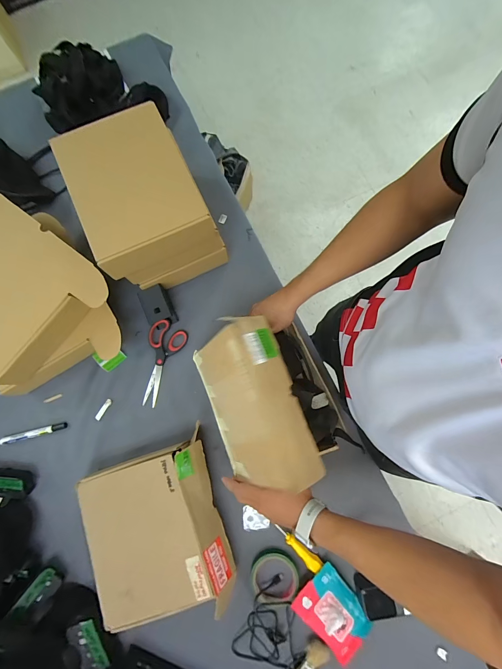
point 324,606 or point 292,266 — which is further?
point 292,266

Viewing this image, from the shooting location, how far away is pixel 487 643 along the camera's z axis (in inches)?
11.20

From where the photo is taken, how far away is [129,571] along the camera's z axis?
1.782ft

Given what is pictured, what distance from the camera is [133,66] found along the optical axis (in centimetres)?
81.5

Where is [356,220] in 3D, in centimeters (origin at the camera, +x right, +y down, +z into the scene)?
(15.9, -17.2, 45.1)

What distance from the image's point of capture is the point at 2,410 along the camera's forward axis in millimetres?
650

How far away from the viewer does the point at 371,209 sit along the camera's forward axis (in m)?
0.431

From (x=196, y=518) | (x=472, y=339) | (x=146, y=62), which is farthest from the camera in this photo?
(x=146, y=62)

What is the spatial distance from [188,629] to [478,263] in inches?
30.54

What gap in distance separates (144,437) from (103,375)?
16.8 centimetres

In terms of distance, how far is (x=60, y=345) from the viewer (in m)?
0.587

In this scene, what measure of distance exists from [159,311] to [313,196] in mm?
1189

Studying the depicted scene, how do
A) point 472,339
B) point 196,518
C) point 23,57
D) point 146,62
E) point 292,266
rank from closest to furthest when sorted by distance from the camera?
point 472,339, point 196,518, point 146,62, point 292,266, point 23,57

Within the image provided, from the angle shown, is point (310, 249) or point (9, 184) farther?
point (310, 249)

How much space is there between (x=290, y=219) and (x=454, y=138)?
1.225 m

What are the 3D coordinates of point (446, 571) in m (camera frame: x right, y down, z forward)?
(0.215, 0.262, 0.329)

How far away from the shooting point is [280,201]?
4.881 ft

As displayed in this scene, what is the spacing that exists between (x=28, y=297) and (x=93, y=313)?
116 millimetres

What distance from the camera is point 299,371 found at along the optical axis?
63.5 centimetres

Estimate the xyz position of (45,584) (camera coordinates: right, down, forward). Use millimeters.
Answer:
(-390, 474, 565)

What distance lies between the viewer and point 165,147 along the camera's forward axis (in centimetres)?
51.6

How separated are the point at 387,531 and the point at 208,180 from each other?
777 millimetres

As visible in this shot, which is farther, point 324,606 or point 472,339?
point 324,606
